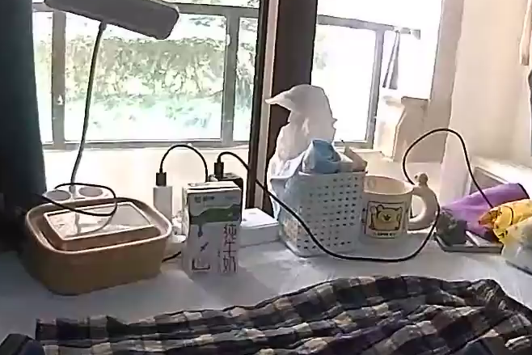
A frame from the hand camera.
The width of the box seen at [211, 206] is 6.4 centimeters.
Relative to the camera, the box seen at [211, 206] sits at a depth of 57.3 centimeters.
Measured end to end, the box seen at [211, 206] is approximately 11.2 centimeters.
